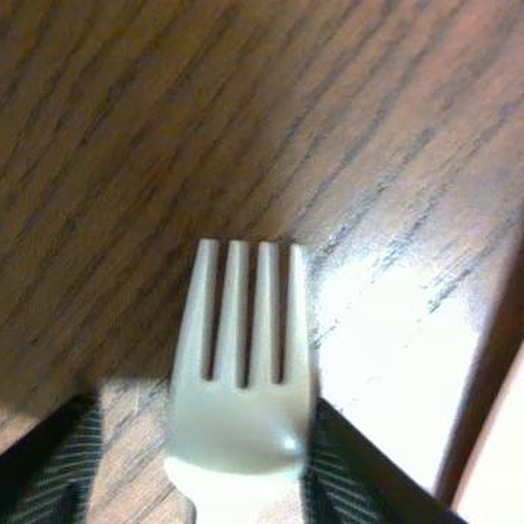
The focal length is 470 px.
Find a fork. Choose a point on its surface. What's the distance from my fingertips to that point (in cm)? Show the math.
Where the fingertips would meet: at (195, 433), depth ≈ 9.5 cm
Fork: at (237, 422), depth ≈ 8.6 cm
Ahead = object depth − fingertip depth = 8.6 − 9.5 = -0.9 cm
Right of the fingertips ≈ 0.8 cm
Down from the fingertips ≈ -0.5 cm
Straight-line distance = √(ahead² + right² + down²) = √((-0.9)² + 0.8² + (-0.5)²) = 1.3 cm
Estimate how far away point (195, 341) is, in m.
0.09
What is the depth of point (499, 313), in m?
0.09
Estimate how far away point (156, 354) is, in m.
0.09
